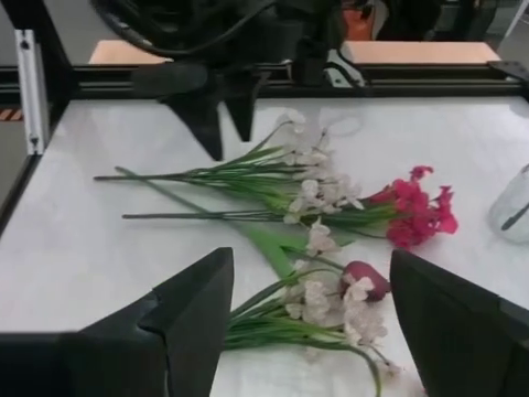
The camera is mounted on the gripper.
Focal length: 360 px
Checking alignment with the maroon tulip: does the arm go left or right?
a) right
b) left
a
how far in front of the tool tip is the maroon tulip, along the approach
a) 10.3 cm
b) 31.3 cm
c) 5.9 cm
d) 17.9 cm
d
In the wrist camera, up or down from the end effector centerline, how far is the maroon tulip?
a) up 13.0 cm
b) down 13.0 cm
b
